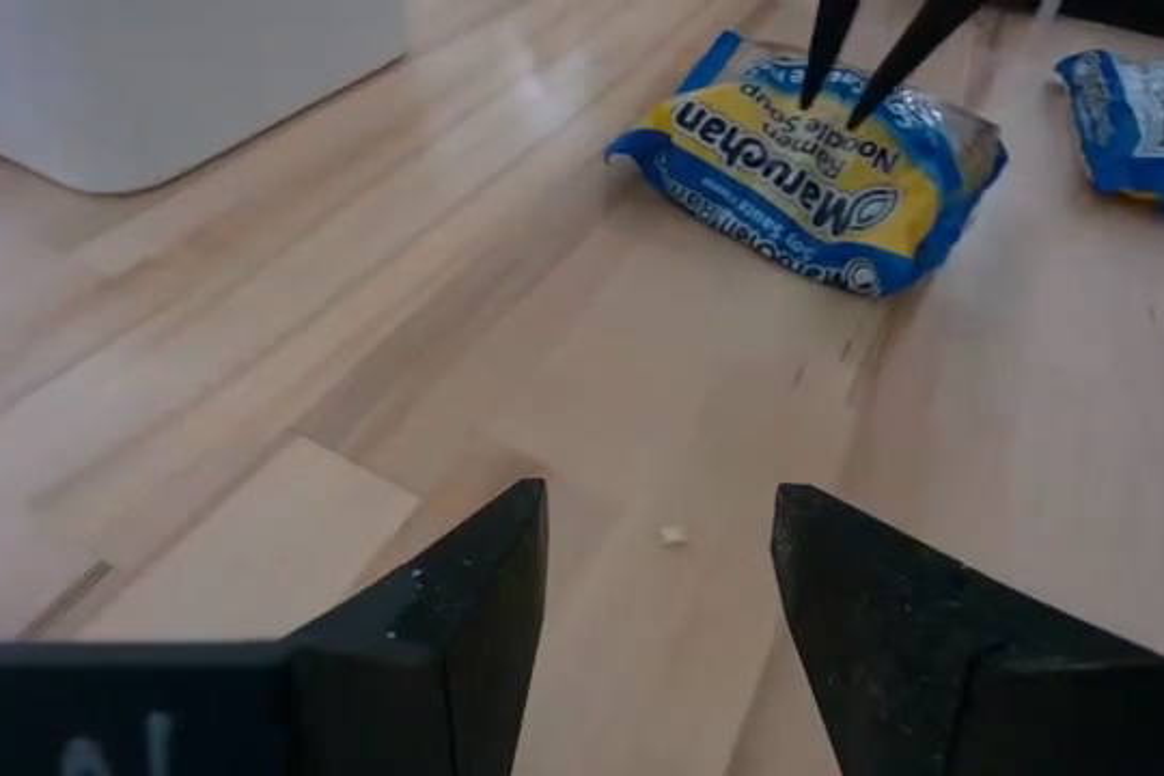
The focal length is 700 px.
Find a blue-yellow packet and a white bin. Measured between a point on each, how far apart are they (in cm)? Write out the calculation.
Blue-yellow packet: pixel (848, 203), depth ≈ 24.3 cm
White bin: pixel (111, 89), depth ≈ 23.1 cm
Gap across the image ≈ 25.2 cm
Depth gap = 24.3 - 23.1 = 1.2 cm
Straight-line distance = √(gap across the image² + depth gap²) = √(25.2² + 1.2²) = 25.2 cm
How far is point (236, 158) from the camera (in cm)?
27.6
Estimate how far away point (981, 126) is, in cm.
25.3
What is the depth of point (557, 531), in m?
0.178
